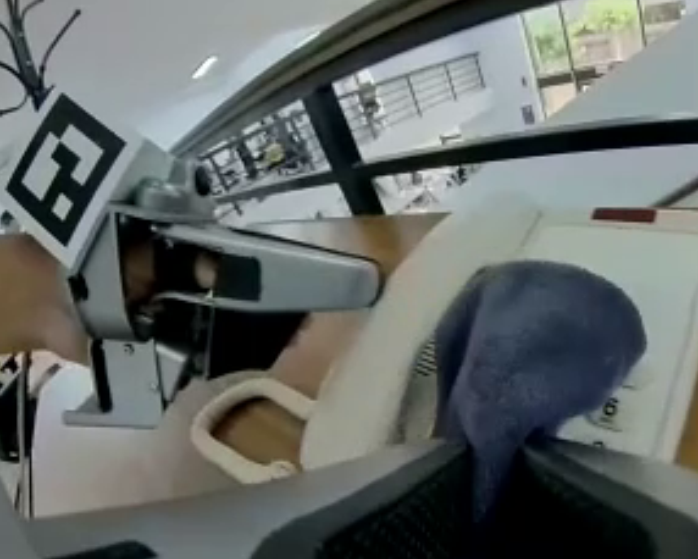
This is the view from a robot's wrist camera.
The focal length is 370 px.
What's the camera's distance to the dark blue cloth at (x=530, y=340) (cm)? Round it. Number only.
10
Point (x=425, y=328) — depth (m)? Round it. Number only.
0.17
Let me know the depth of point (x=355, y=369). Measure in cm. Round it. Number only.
18
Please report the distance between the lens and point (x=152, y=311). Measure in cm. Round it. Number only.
19
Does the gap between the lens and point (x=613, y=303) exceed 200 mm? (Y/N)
N
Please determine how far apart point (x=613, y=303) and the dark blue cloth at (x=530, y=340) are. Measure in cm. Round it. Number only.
3
